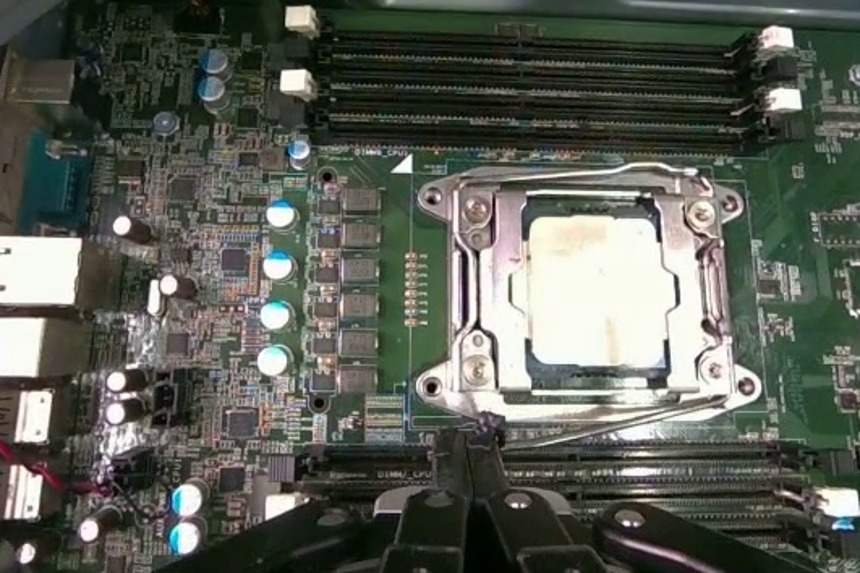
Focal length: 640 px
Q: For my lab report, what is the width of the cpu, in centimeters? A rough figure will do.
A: 5
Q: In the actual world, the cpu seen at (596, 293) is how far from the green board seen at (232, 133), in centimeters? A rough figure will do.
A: 12
